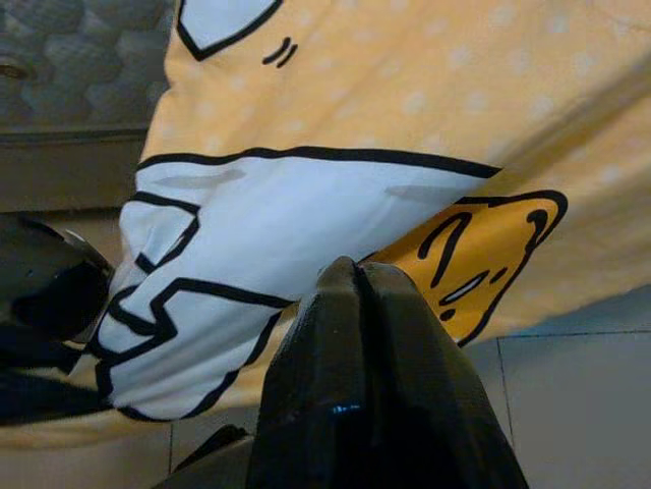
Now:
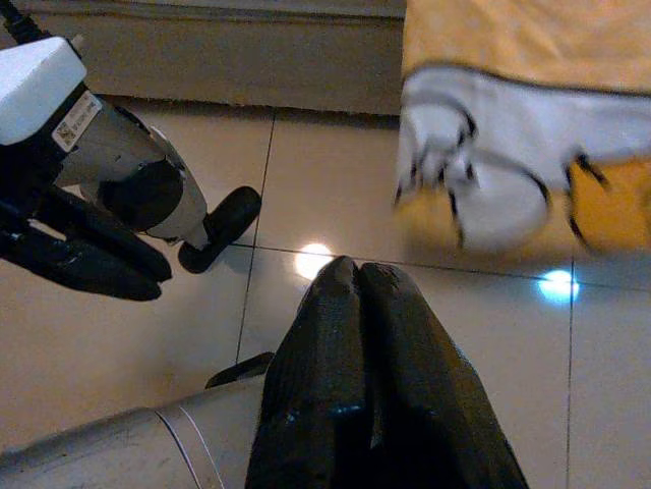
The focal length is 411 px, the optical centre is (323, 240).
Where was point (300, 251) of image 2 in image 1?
hidden
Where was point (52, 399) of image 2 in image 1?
out of view
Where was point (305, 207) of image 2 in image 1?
hidden
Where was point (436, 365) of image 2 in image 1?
on the gripper
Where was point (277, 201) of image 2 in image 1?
hidden
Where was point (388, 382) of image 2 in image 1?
on the gripper
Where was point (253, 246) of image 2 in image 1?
hidden
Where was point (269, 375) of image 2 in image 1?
on the gripper
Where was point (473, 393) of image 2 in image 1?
on the gripper
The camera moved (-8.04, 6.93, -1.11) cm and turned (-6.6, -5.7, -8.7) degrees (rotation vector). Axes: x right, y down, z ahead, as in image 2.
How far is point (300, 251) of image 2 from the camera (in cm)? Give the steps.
Match in image 1: hidden, so can't triangulate
Depth ≈ 73.3 cm
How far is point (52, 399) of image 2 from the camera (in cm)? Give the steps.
Match in image 1: out of view, so can't triangulate
Depth ≈ 72.6 cm
